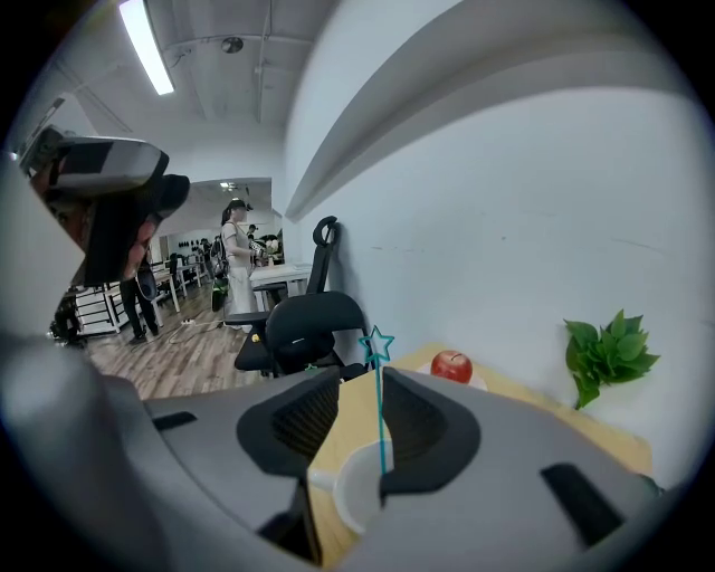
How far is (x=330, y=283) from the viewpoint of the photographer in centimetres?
131.7

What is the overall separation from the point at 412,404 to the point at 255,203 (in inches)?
269.13

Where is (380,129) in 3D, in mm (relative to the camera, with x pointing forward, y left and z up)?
(528, -84, 622)

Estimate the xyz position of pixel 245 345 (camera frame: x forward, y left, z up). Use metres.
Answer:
(0.913, 0.717, -0.381)

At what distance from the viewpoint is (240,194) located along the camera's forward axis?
4662 millimetres

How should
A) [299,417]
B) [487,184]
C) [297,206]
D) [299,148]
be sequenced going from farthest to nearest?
[297,206] > [299,148] > [487,184] > [299,417]

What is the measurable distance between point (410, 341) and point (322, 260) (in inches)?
21.18

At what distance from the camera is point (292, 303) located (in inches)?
28.15

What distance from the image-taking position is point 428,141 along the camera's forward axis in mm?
374

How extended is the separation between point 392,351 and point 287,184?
244.9 centimetres

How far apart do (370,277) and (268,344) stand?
52.9cm

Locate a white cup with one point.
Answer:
[349, 489]

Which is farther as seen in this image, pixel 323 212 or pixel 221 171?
pixel 221 171

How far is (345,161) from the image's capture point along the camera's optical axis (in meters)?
0.814

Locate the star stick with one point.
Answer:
(380, 416)

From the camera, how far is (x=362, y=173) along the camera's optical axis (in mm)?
694

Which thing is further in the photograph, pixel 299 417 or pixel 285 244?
pixel 285 244

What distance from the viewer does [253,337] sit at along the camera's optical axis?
0.977 metres

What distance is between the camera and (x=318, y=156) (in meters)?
0.788
